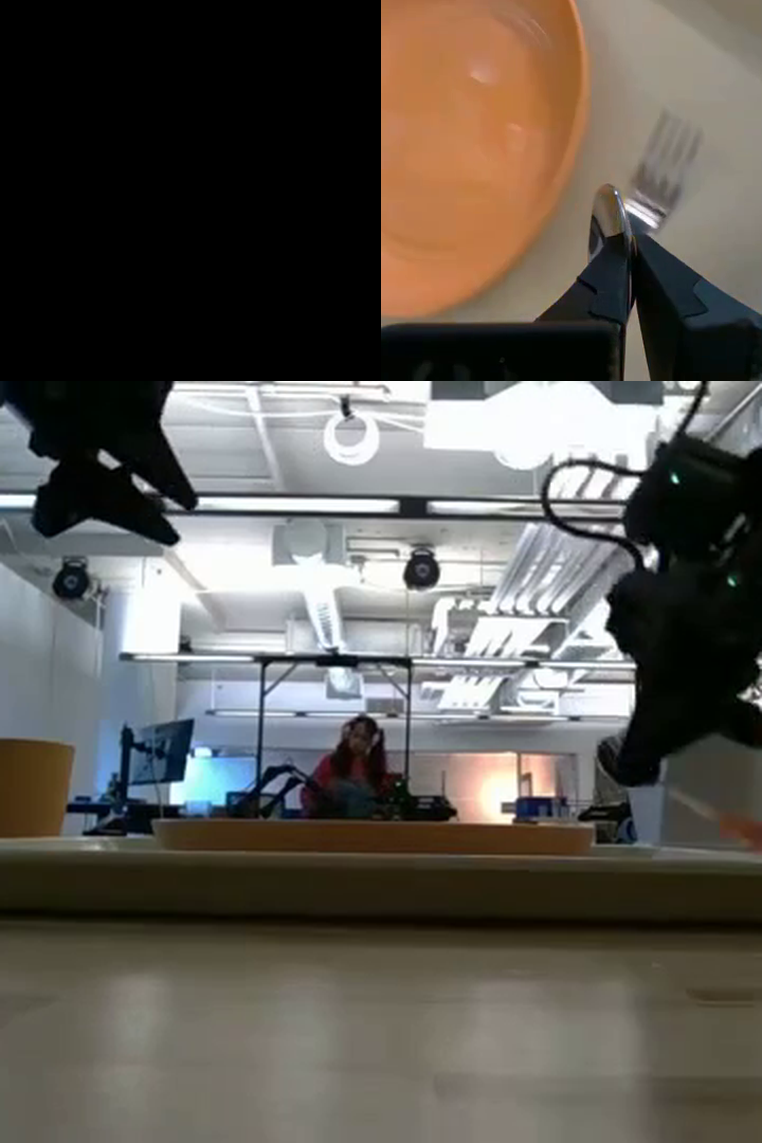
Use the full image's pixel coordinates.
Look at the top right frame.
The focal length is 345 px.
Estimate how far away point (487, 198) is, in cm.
22.0
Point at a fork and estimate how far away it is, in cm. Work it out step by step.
Pixel: (665, 175)
Edges: (638, 165), (684, 185)
Apparent span = √((684 - 638)² + (185 - 165)²) = 50 px
True span ≈ 2.7 cm
Distance from the camera = focal length · true span / apparent span = 345 · 2.7 / 50 = 18.6 cm
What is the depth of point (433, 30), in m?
0.260
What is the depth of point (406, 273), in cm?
22.2
